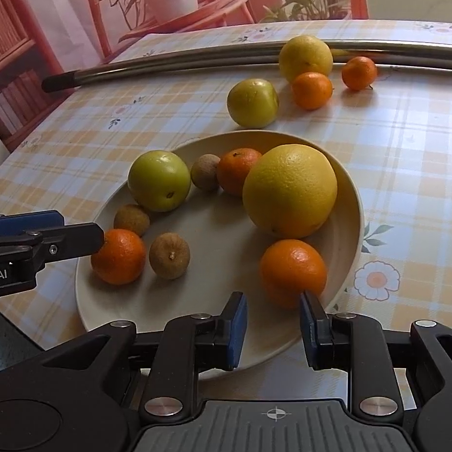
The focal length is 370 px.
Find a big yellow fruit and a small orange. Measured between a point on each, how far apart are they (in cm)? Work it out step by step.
Big yellow fruit: at (289, 191), depth ≈ 20.5 cm
Small orange: at (292, 268), depth ≈ 18.5 cm
Difference in the image plane ≈ 4.0 cm
Depth difference = 20.5 - 18.5 = 2.0 cm
Total distance = sqrt(difference in the image plane^2 + depth difference^2) = sqrt(4.0^2 + 2.0^2) = 4.5 cm
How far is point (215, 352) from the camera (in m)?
0.091
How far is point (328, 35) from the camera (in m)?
0.459
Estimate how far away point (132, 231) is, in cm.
25.4
